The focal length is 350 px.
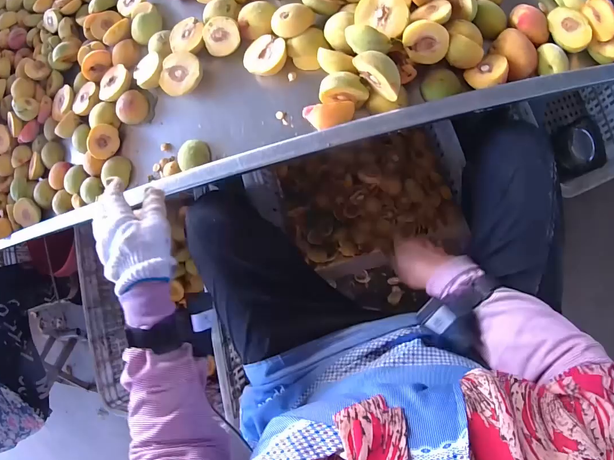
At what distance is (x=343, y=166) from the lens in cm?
65.6

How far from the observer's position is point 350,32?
0.363m

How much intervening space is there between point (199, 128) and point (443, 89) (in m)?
0.336

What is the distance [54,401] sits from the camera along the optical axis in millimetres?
1061

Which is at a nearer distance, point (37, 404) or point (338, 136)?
point (338, 136)

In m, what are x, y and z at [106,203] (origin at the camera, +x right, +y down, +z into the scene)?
(-0.229, -0.028, 0.355)

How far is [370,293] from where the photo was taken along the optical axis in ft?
2.590

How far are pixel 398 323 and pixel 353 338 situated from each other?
5.5cm

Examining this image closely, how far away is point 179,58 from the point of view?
44.7 centimetres

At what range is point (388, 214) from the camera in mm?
615

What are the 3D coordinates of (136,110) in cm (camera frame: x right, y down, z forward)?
(-26.3, -18.7, 47.7)

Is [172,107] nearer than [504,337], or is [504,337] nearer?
[504,337]

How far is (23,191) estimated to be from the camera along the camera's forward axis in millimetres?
524

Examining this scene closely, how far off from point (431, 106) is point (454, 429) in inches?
12.01

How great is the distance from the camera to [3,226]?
0.524m

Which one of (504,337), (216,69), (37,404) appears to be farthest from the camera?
(37,404)

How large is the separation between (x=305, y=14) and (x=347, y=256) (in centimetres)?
40.3

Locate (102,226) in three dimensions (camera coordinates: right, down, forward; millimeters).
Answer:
(-226, -1, 343)

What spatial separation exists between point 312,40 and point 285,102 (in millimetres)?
92

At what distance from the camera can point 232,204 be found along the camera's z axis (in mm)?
497

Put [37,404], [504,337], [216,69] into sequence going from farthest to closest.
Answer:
[37,404]
[216,69]
[504,337]

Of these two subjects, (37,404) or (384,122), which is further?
(37,404)

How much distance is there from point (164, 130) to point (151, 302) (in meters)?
0.295
